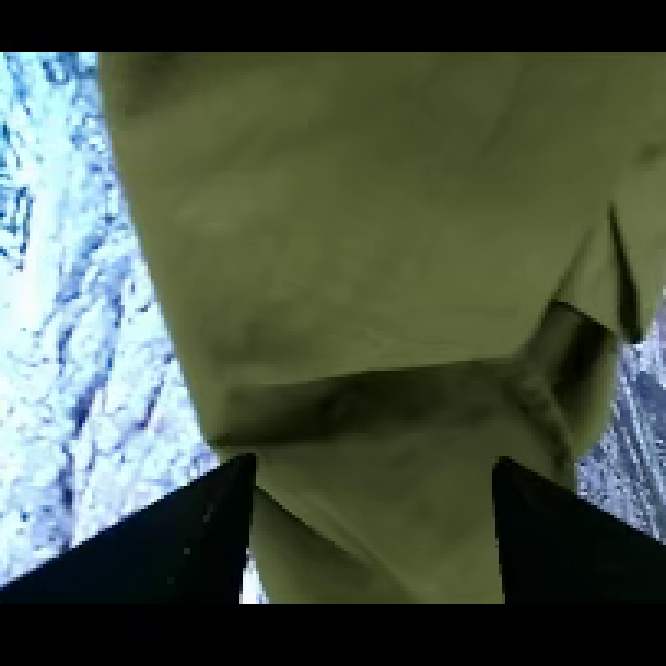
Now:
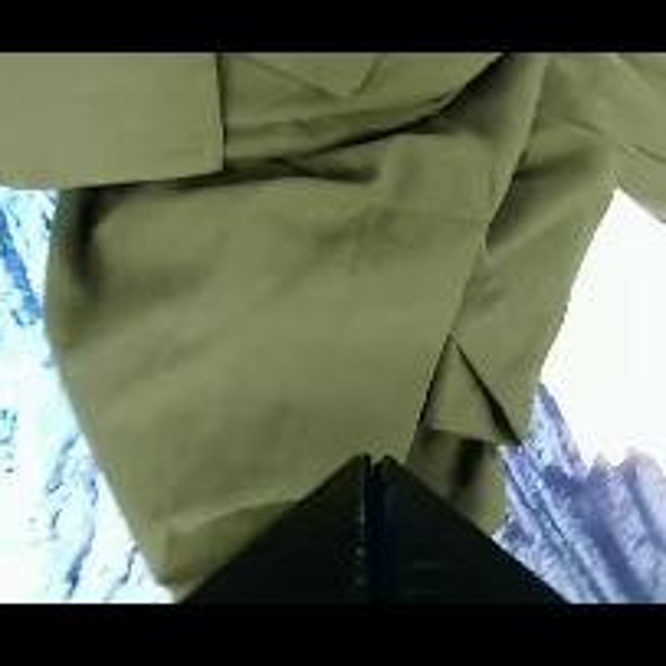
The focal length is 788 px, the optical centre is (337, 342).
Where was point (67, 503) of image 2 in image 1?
[82, 320]
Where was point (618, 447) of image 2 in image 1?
out of view
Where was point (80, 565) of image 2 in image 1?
[90, 400]
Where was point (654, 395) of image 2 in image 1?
out of view
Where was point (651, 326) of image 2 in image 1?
out of view
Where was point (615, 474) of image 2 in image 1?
out of view
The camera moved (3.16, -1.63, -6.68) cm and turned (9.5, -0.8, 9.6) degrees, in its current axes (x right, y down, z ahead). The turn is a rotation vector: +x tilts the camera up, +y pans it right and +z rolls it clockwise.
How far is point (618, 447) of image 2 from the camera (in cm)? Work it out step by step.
Match in image 1: out of view, so can't triangulate
Depth by eye ~ 40.2 cm
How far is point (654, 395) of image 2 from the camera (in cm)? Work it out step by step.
Match in image 1: out of view, so can't triangulate
Depth by eye ~ 41.8 cm
